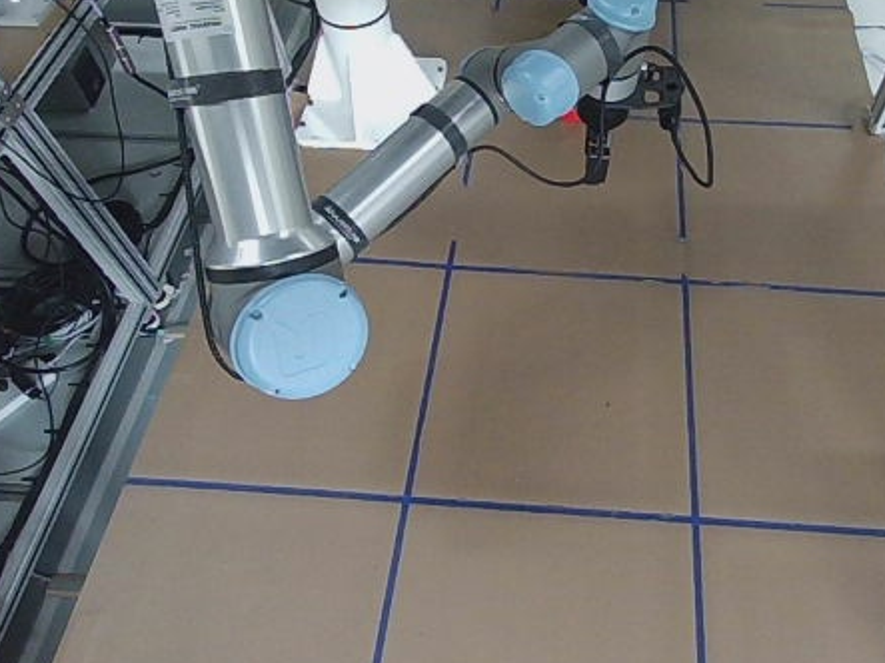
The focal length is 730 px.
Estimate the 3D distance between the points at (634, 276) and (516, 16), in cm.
75.8
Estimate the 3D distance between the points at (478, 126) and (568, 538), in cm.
55.6
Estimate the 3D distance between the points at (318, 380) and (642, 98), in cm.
53.2
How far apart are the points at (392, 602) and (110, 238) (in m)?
1.46
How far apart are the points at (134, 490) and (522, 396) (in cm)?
56.3
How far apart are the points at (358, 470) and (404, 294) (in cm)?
30.8
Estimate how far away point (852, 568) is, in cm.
97.2
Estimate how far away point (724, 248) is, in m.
1.28
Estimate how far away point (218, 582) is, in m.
0.96
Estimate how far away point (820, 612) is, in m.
0.94
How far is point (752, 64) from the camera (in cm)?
157.1
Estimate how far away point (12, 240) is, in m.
2.21
